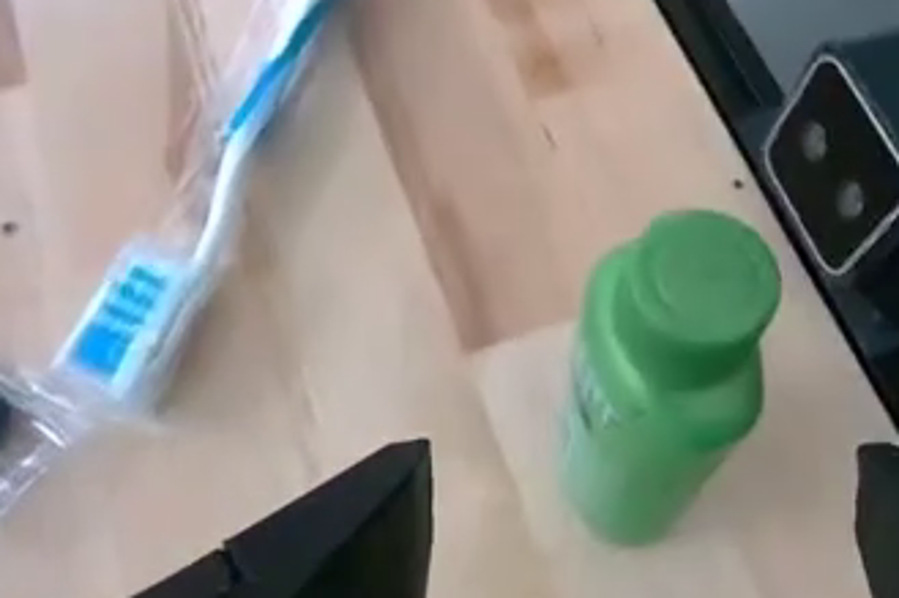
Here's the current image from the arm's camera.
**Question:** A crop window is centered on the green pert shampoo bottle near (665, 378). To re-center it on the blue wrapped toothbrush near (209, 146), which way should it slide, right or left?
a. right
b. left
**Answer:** b.

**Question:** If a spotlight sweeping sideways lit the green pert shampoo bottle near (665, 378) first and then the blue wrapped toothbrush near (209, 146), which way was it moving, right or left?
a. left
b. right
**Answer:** a.

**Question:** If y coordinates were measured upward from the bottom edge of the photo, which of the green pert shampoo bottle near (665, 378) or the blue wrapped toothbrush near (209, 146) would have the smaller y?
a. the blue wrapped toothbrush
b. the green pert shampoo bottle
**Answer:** b.

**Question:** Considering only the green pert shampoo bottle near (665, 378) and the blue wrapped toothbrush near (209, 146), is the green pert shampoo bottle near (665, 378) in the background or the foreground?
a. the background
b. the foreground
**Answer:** b.

